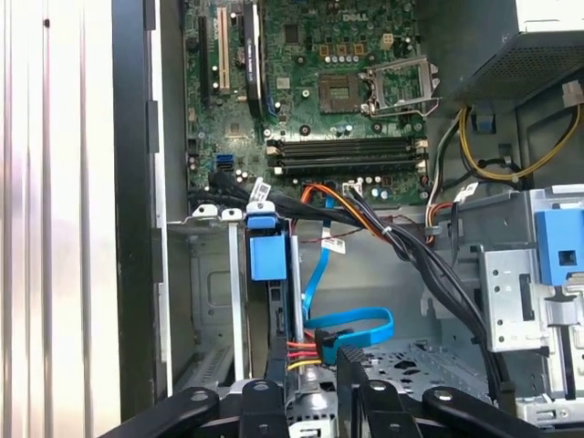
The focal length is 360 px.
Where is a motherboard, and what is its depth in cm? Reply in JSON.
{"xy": [307, 90], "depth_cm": 37.1}
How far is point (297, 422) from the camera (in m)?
0.20
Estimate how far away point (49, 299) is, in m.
0.37
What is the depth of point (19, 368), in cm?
35.9
